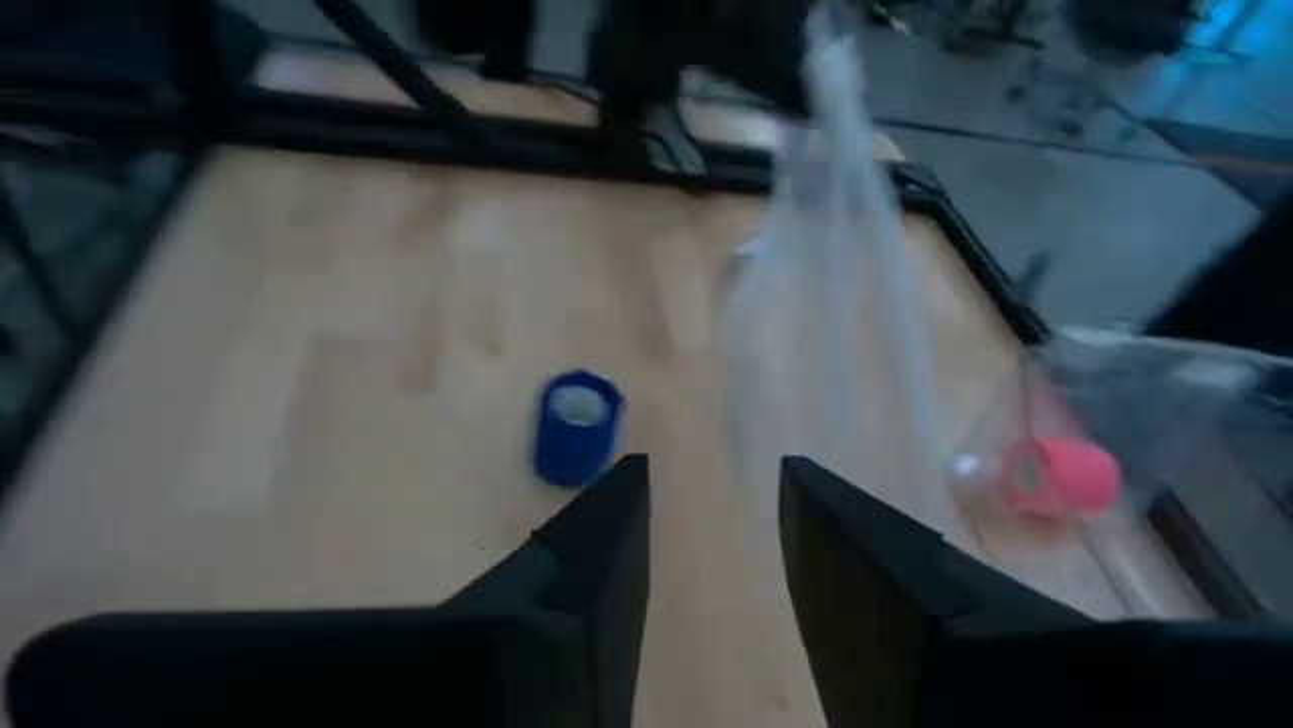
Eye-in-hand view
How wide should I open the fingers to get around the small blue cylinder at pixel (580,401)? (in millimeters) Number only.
46

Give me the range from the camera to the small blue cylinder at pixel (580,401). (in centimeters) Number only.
39.6

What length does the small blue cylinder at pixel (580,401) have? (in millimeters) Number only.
70

